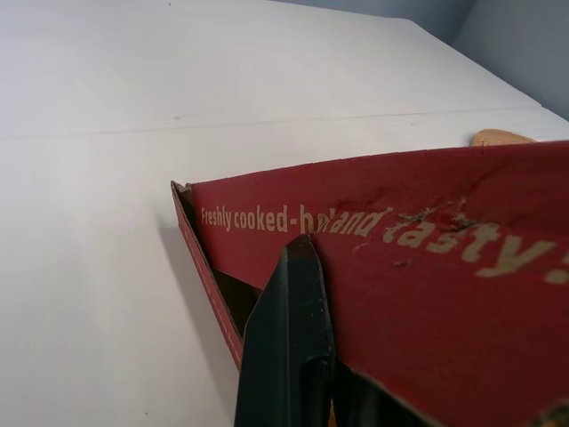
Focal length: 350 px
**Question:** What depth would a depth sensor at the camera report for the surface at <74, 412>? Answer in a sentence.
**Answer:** The range from the camera to the surface at <74, 412> is 5.9 inches.

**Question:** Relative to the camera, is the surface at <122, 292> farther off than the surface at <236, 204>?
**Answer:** yep

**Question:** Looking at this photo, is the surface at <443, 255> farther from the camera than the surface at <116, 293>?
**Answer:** nope

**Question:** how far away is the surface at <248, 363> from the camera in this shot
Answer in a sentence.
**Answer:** From the lens, the surface at <248, 363> is about 2.4 inches away.

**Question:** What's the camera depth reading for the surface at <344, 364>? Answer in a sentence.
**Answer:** The depth of the surface at <344, 364> is 2.4 inches.

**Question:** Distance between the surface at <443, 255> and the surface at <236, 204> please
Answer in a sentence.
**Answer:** The straight-line distance between the surface at <443, 255> and the surface at <236, 204> is 3.7 inches.

